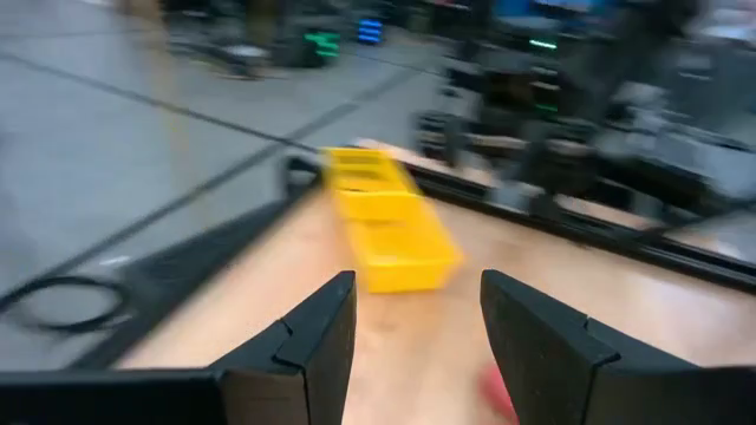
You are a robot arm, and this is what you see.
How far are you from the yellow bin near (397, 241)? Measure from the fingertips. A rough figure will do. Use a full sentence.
The distance separating the yellow bin from the fingertips is 441 mm.
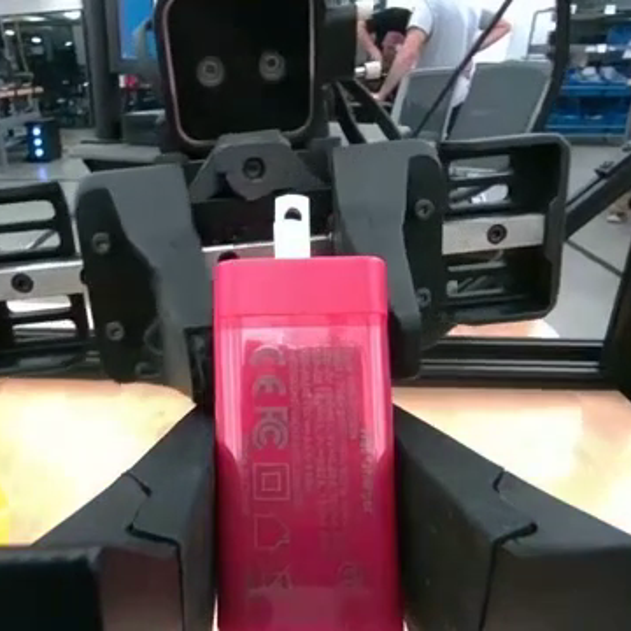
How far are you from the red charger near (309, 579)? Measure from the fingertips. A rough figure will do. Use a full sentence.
The distance separating the red charger from the fingertips is 33 mm.
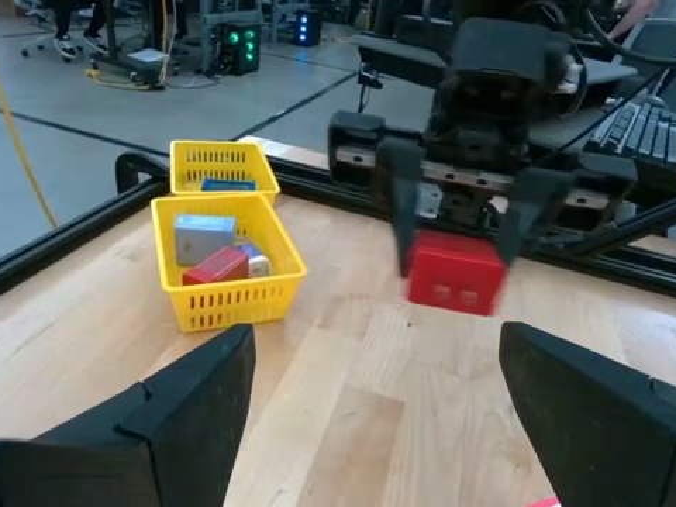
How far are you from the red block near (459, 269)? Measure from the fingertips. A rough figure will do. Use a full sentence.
The distance separating the red block near (459, 269) from the fingertips is 118 mm.
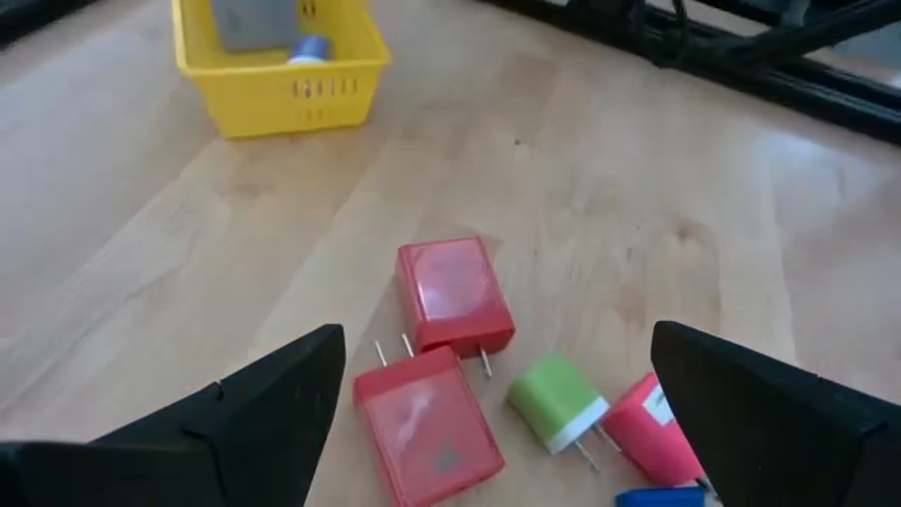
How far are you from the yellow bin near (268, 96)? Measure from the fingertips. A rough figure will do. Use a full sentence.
The distance separating the yellow bin from the fingertips is 223 mm.
